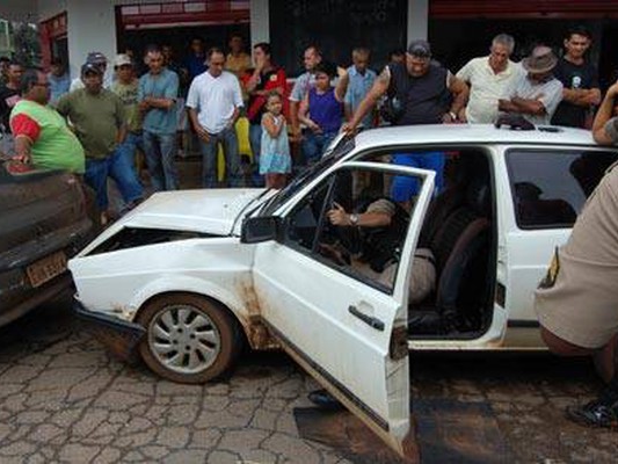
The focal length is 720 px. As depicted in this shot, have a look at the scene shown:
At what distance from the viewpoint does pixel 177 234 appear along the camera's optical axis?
394 cm

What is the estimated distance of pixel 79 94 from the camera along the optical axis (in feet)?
21.0

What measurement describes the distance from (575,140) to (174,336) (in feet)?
7.45

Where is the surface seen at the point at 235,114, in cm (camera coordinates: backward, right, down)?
(-743, -75, -122)

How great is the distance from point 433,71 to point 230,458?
345 centimetres

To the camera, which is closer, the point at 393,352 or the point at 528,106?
the point at 393,352

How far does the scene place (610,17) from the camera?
9840 millimetres

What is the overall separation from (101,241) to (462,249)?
198 cm

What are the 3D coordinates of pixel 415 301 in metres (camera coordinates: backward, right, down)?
(-3.59, 0.53, 0.34)

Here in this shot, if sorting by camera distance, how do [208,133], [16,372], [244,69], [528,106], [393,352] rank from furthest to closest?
[244,69] → [208,133] → [528,106] → [16,372] → [393,352]

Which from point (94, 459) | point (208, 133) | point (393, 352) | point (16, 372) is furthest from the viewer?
point (208, 133)

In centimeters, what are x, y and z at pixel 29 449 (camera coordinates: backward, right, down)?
(-325, -126, 98)

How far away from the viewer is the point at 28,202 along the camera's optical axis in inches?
172

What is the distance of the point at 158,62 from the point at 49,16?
699cm

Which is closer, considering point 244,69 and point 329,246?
point 329,246

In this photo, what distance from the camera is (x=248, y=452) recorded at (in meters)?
3.21

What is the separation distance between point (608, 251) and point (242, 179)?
21.2 ft

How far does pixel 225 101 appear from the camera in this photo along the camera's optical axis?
7.35m

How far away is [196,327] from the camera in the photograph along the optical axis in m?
3.76

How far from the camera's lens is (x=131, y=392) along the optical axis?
12.4 feet

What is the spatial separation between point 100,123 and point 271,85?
2538 millimetres

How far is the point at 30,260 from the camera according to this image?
13.7 ft

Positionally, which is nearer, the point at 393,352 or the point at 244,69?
the point at 393,352
